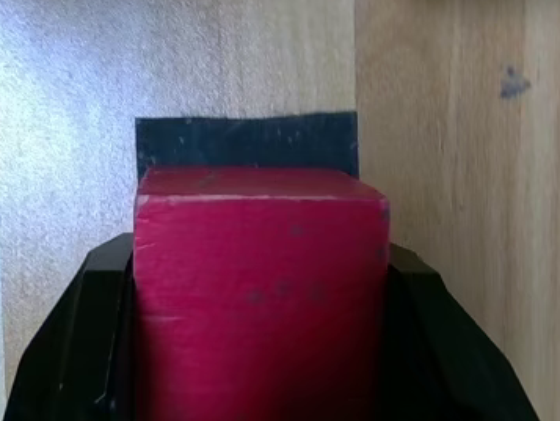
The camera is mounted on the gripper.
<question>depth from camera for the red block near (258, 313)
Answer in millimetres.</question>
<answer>Approximately 101 millimetres.</answer>
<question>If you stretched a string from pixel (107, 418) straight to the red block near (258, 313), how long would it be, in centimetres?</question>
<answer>Close to 3.2 centimetres.</answer>
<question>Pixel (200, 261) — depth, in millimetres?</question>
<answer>Estimated at 99 millimetres.</answer>
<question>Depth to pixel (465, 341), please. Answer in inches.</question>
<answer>It's about 3.7 inches away.</answer>
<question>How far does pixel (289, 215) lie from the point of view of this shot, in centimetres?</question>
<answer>Approximately 10.0 centimetres.</answer>
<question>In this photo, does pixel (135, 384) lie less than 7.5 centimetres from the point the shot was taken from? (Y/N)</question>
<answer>N.</answer>
